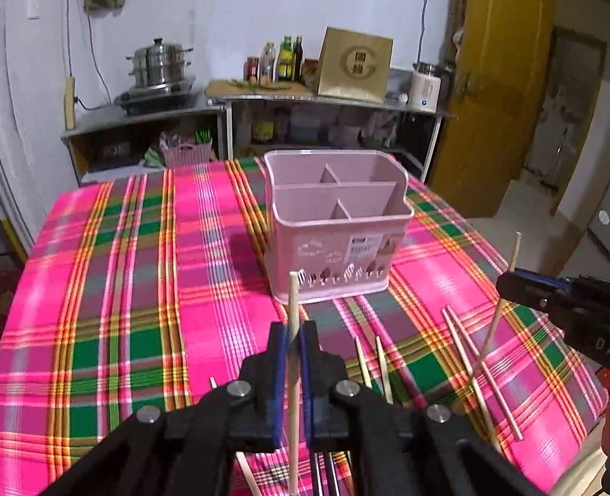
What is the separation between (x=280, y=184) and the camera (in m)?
0.328

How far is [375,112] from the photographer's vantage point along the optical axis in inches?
55.71

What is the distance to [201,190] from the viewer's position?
1.627 ft

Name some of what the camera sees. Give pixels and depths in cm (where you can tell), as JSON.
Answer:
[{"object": "steel counter", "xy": [142, 117], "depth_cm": 94.1}, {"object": "pink divided utensil holder", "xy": [336, 232], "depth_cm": 27.8}, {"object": "table", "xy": [128, 260], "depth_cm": 34.7}, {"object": "yellow door", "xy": [497, 83], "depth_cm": 123.0}, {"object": "wooden chopstick", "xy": [293, 308]}]

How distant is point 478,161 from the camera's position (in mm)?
1571

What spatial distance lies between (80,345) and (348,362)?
0.293m

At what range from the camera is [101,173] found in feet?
3.623

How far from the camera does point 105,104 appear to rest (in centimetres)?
115.4

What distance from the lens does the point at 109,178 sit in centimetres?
108.3

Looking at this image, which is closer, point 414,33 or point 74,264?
point 74,264

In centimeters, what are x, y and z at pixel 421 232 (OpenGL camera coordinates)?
(19.2, 2.6, -45.9)

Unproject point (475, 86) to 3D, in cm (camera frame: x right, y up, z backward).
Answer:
(93.1, 87.4, -121.9)

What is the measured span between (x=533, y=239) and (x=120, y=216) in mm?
2575

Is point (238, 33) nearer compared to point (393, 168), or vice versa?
point (393, 168)

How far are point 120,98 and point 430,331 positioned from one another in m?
1.264

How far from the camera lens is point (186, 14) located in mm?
1047

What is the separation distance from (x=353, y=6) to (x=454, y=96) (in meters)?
0.726

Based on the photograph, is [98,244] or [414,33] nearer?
[98,244]
